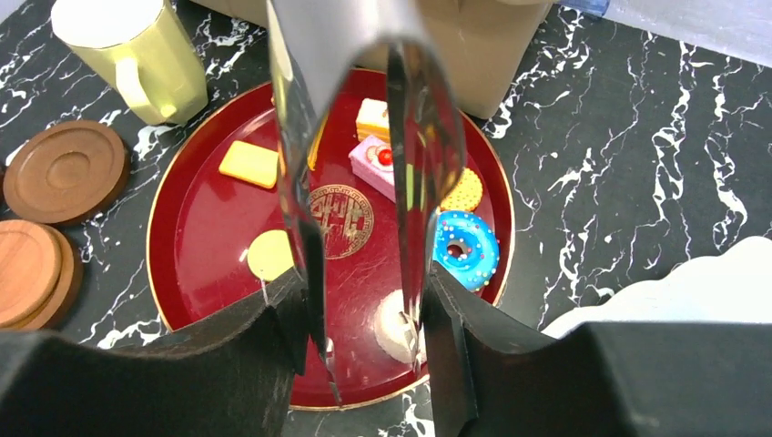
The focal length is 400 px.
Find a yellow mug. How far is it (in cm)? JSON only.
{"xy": [124, 34], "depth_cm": 28.9}
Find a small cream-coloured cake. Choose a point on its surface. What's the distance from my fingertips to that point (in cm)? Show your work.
Where the fingertips would meet: at (365, 269), depth ≈ 14.9 cm
Small cream-coloured cake: at (373, 109), depth ≈ 34.8 cm
Forward = object depth - fingertip depth = 34.8 - 14.9 = 19.9 cm
Right of the fingertips ≈ -0.4 cm
Down from the fingertips ≈ -11.7 cm
Distance = sqrt(forward^2 + right^2 + down^2) = sqrt(19.9^2 + (-0.4)^2 + (-11.7)^2) = 23.1 cm
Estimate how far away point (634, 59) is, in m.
0.412
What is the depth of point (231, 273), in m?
0.331
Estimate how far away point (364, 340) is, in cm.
30.8
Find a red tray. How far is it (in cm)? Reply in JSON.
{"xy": [213, 211], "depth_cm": 35.3}
